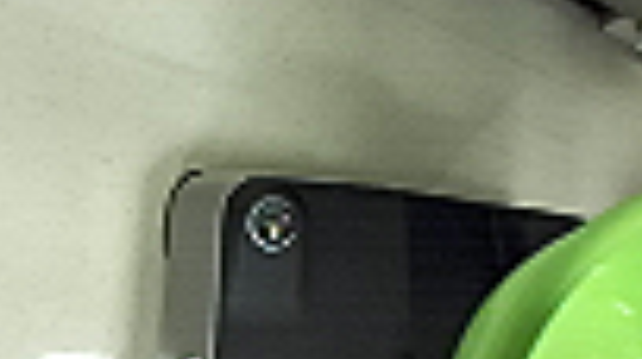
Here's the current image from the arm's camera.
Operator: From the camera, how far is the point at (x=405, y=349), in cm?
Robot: 61.9 centimetres
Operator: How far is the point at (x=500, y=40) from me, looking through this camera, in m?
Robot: 1.189 metres
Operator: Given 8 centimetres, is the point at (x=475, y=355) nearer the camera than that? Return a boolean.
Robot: false
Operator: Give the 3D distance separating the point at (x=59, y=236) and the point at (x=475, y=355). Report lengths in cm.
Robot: 76.8 centimetres
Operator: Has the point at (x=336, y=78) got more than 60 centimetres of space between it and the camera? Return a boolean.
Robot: true
